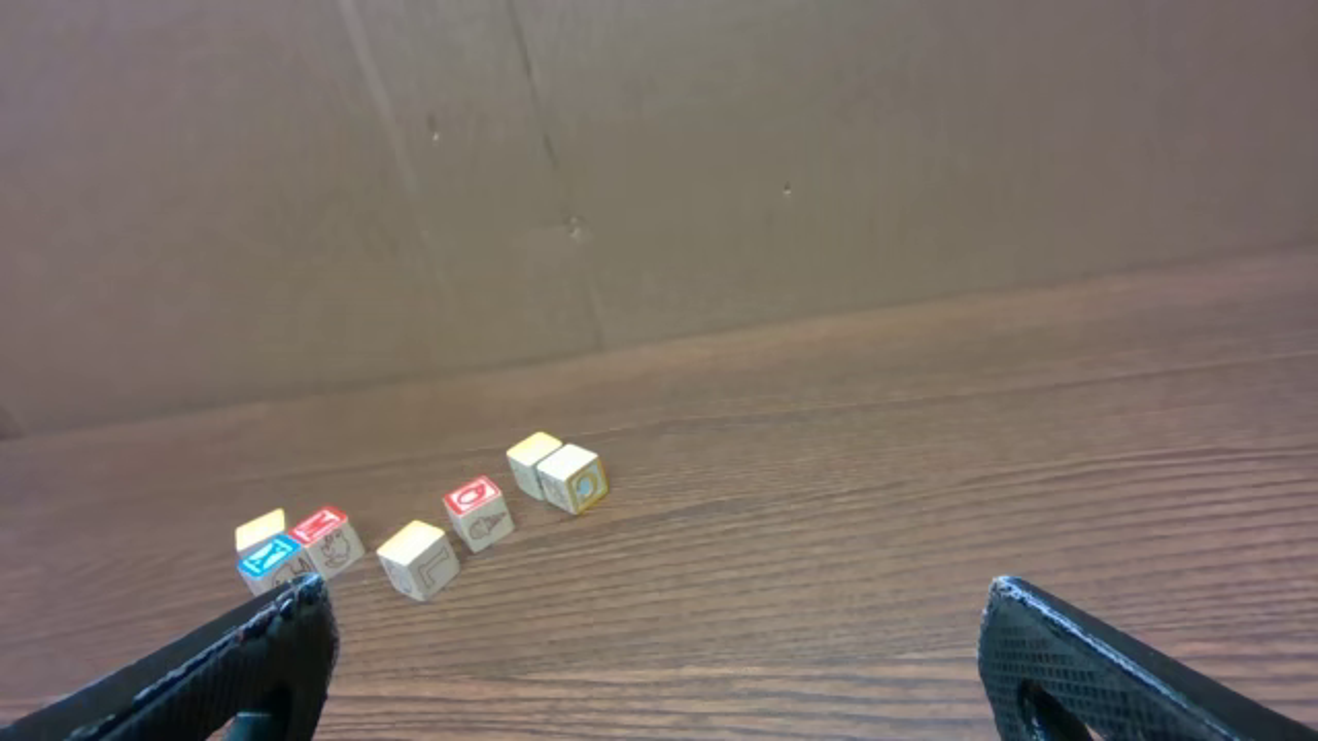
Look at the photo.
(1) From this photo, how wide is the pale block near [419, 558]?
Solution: 4.0 centimetres
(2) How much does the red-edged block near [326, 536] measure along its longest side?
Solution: 4.0 centimetres
